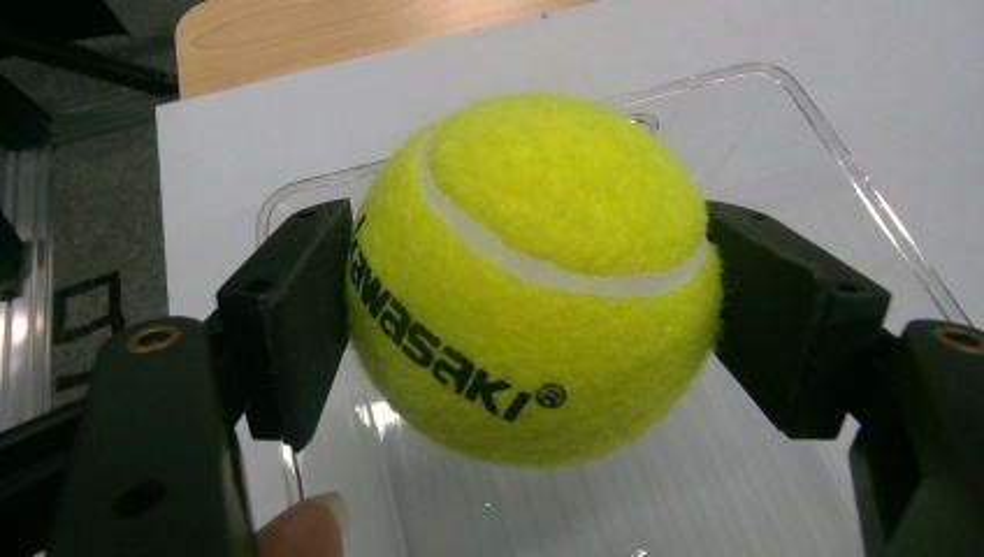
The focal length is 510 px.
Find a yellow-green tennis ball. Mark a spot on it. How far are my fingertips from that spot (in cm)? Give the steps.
Where the fingertips would meet: at (514, 256), depth ≈ 10.8 cm
Yellow-green tennis ball: at (534, 281), depth ≈ 7.7 cm
Forward = object depth - fingertip depth = 7.7 - 10.8 = -3.1 cm
Right of the fingertips ≈ 0.2 cm
Down from the fingertips ≈ 0.5 cm
Straight-line distance = √(forward² + right² + down²) = √((-3.1)² + 0.2² + 0.5²) = 3.1 cm
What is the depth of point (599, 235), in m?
0.080
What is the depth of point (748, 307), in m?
0.092
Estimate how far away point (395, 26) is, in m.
0.292
